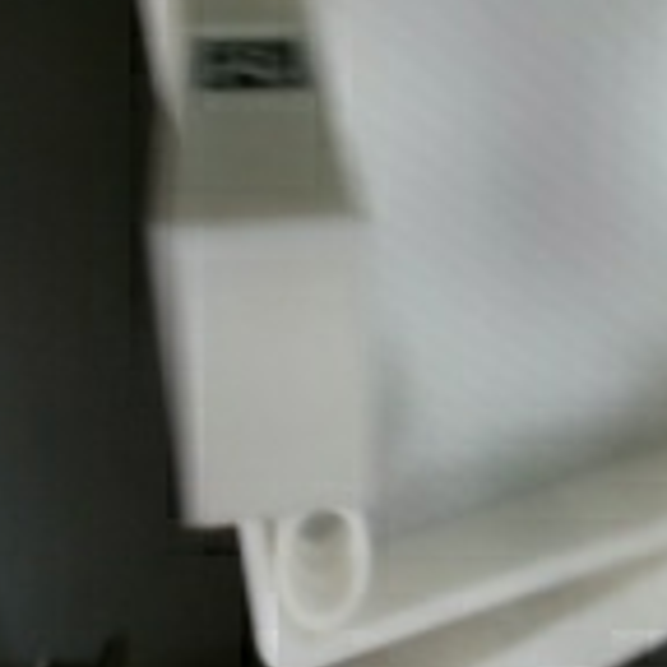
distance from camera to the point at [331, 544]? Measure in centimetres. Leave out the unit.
26.5
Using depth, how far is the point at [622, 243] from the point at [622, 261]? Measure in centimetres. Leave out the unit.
0.4
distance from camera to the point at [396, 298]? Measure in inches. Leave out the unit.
10.3
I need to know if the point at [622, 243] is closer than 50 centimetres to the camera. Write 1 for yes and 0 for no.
1
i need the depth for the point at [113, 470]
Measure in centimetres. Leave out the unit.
27.1
